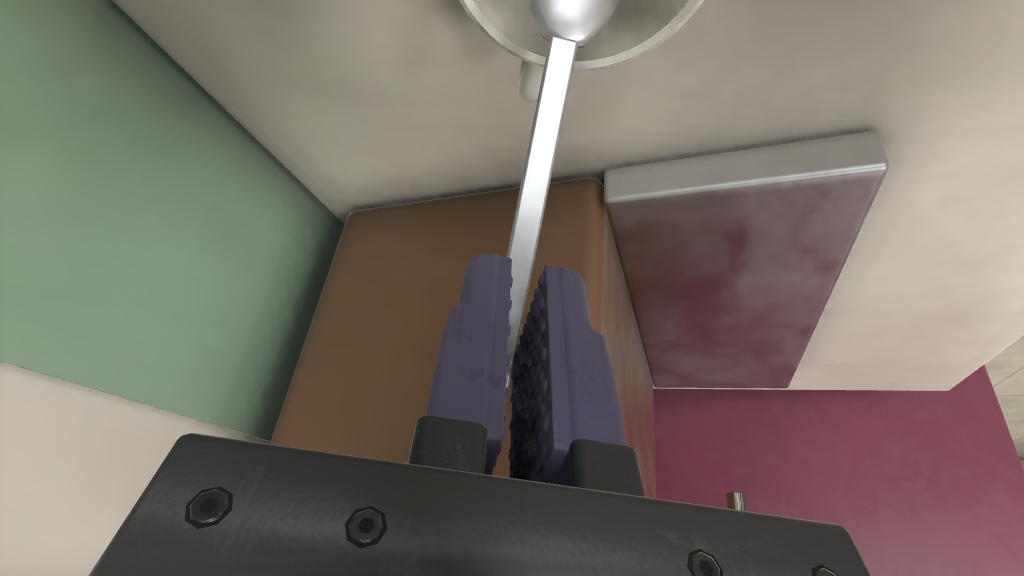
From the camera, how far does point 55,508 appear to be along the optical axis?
9.10 inches

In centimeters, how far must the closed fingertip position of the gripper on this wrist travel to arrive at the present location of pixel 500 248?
20.0

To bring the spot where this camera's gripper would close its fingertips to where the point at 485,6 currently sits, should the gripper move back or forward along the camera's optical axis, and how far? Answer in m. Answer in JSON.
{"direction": "forward", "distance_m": 0.024}

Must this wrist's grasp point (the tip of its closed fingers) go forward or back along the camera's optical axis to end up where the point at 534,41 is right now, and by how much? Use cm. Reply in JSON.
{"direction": "forward", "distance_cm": 3.4}

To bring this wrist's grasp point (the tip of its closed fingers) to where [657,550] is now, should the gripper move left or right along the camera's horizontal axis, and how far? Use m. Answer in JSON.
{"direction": "right", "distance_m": 0.019}

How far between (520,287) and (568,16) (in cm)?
7.5

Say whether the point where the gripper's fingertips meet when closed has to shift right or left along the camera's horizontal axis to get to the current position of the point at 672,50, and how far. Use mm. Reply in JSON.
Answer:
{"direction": "right", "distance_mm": 84}

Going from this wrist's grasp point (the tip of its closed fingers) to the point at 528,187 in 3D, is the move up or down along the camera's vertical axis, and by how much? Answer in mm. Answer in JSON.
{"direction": "up", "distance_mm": 36}

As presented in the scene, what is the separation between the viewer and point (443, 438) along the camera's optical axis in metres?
0.074

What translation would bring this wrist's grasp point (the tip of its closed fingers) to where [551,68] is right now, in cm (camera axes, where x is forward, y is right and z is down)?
(0.1, 1.1, -6.8)

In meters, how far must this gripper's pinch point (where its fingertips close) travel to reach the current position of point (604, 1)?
0.090

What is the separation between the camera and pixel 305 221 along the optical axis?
39.4cm

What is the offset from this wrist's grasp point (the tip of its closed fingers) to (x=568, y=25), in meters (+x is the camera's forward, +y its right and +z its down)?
(0.000, 0.015, -0.079)

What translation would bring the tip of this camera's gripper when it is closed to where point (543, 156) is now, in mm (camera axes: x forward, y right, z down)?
(3, 9, -44)

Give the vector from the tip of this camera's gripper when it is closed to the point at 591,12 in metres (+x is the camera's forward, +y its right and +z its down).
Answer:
(0.000, 0.022, -0.083)

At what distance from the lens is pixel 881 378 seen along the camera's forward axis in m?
0.604

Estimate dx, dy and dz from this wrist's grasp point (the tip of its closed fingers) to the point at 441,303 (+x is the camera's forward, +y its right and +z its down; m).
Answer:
(0.190, -0.048, 0.003)

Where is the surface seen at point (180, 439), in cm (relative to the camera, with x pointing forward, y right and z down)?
(6.0, -4.2, 1.9)
